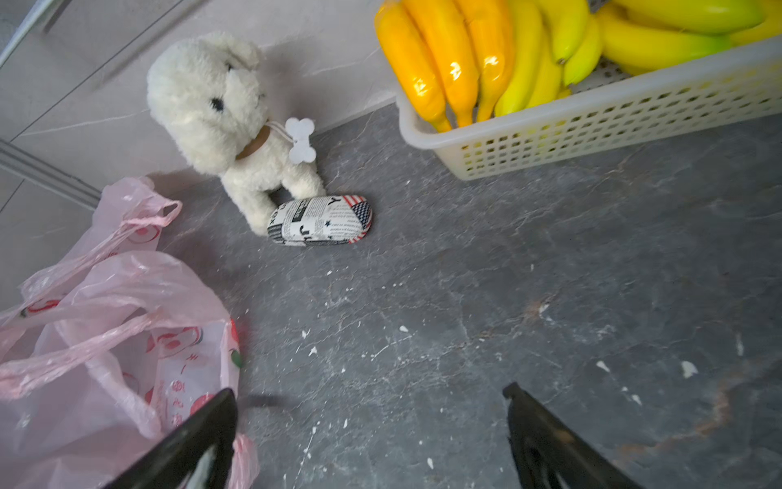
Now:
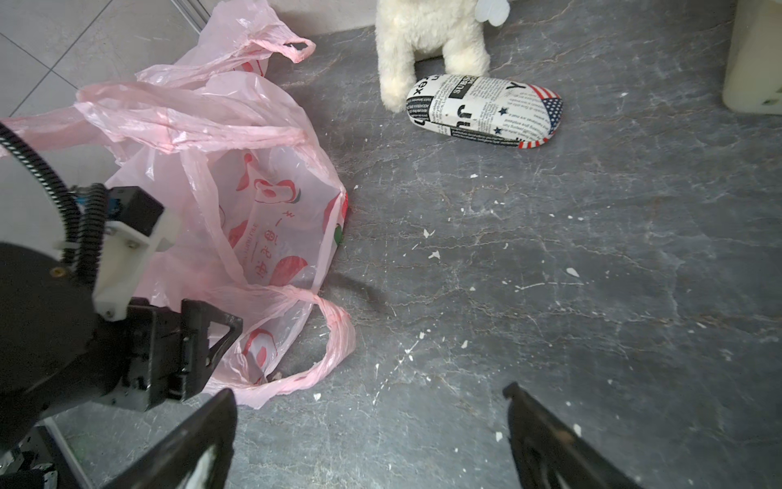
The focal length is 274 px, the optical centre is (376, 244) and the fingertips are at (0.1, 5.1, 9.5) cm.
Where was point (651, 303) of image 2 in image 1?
[452, 334]
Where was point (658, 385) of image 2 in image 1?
[468, 399]
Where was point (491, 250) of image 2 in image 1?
[350, 331]
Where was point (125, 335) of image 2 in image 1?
out of view
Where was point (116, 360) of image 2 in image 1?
out of view
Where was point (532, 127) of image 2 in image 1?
[349, 229]
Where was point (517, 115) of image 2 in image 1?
[337, 223]
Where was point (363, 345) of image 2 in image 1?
[271, 461]
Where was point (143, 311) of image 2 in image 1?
out of view
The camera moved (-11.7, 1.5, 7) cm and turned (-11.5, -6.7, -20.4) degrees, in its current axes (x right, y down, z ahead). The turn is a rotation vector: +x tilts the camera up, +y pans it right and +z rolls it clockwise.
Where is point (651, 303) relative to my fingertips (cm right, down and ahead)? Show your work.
Match in image 1: (452, 334)
Lens distortion: small
With the camera's turn undone = (452, 334) rotated by (11.5, 6.7, 20.4) degrees = (456, 305)
Shift in x = 456 - 651 = -195 px
Pixels from centre = 456 - 376 = 80 px
Depth = (focal length × move right - pixels from centre × move ahead) / shift = (274 × (-11.7) - 80 × 7) / (-195) = (-3205.8 - 560) / (-195) = -3765.8 / (-195) = 19.3 cm
Right of the camera ≈ 19.4 cm
Down from the camera ≈ 3.8 cm
From the fingertips = (right, down, depth) - fingertips = (19.4, 3.8, 19.3) - (0.1, 5.1, 9.5) = (19.3, -1.3, 9.8) cm
Between the fingers? no
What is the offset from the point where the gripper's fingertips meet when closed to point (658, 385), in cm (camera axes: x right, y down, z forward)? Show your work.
Match in image 1: (468, 399)
Lens distortion: small
With the camera's turn undone = (468, 399) rotated by (11.5, 6.7, 20.4) degrees = (446, 363)
Shift in x = 446 - 658 = -212 px
Pixels from centre = 446 - 376 = 70 px
Depth = (focal length × move right - pixels from centre × move ahead) / shift = (274 × (-11.7) - 70 × 7) / (-212) = (-3205.8 - 490) / (-212) = -3695.8 / (-212) = 17.4 cm
Right of the camera ≈ 17.9 cm
Down from the camera ≈ 8.4 cm
From the fingertips = (right, down, depth) - fingertips = (17.9, 8.4, 17.4) - (0.1, 5.1, 9.5) = (17.8, 3.3, 7.9) cm
Between the fingers? no
